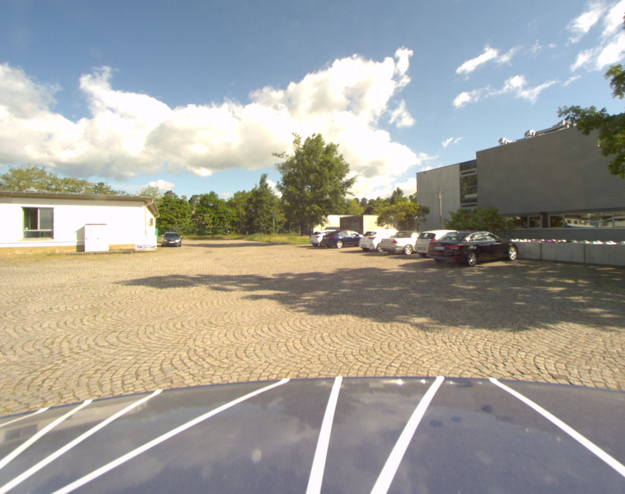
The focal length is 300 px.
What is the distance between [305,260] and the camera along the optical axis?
17.1 m

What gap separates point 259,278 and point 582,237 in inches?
889

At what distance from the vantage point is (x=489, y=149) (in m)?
25.5

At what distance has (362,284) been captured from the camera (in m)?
10.1

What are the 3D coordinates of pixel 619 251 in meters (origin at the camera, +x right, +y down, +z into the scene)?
(11.45, 0.18, 10.16)

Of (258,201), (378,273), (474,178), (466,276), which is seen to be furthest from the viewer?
(258,201)

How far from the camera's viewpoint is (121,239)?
24.4 metres

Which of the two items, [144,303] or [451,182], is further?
[451,182]

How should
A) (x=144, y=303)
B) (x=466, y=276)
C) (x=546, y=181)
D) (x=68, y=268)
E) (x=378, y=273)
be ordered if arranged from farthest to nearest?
1. (x=546, y=181)
2. (x=68, y=268)
3. (x=378, y=273)
4. (x=466, y=276)
5. (x=144, y=303)

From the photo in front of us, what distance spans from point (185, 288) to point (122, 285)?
241cm

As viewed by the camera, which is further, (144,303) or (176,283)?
(176,283)

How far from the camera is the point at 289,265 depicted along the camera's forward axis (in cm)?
1544

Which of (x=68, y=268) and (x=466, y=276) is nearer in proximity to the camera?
(x=466, y=276)

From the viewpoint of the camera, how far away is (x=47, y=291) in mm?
9773

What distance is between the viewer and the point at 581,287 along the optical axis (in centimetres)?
784

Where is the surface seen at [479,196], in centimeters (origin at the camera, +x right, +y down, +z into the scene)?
(1587, -473, 2680)

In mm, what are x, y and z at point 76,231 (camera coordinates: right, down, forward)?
(-16794, -1196, 23260)

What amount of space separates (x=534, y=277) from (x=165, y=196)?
75.3m

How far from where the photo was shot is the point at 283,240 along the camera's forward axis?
39.4 m

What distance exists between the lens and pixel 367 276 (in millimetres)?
11553

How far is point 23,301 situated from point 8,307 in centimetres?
55

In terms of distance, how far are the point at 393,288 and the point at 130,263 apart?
15.3m

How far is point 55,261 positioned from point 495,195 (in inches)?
1259
